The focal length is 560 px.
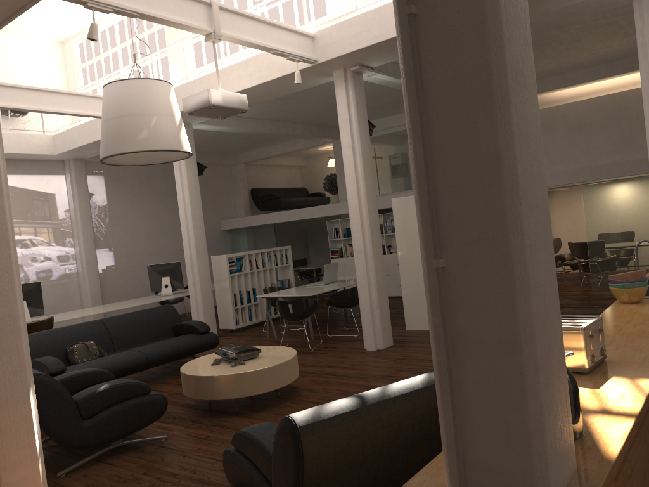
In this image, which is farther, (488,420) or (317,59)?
(317,59)

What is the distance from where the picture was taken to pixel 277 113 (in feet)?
47.5

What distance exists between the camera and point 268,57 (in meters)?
9.96

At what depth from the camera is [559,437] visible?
6.93 ft

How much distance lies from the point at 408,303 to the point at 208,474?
263 inches

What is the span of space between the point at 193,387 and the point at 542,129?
11.4 meters

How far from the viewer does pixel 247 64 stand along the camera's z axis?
10275 mm

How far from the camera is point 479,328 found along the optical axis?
2061 mm

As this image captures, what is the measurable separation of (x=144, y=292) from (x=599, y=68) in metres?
14.0

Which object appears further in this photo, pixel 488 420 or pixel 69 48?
pixel 69 48

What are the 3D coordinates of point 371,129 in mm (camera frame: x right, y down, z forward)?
(852, -2092, 10278)

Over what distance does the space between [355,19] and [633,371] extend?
7.03m

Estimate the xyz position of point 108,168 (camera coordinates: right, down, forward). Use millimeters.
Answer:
(-6497, -2261, 16921)

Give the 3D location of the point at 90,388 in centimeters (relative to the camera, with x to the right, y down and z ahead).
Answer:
(-256, 159, 616)

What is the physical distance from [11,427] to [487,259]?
482cm

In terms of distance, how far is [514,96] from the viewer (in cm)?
200

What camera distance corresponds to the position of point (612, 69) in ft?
42.6

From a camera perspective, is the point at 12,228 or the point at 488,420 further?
the point at 12,228

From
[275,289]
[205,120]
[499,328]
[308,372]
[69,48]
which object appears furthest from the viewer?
[69,48]

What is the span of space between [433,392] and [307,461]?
104cm

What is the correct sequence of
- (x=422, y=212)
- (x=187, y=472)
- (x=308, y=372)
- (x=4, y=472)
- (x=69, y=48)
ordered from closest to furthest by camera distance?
1. (x=422, y=212)
2. (x=4, y=472)
3. (x=187, y=472)
4. (x=308, y=372)
5. (x=69, y=48)

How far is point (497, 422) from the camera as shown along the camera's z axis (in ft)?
6.73

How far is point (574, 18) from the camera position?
9.59m
